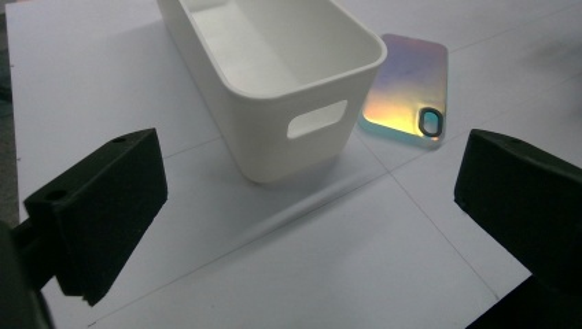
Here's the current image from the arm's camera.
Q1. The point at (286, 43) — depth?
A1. 0.280 m from the camera.

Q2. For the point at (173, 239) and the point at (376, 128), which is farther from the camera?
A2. The point at (376, 128) is further.

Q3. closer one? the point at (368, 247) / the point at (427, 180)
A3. Should be the point at (368, 247).

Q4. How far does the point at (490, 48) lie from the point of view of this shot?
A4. Approximately 0.338 m.

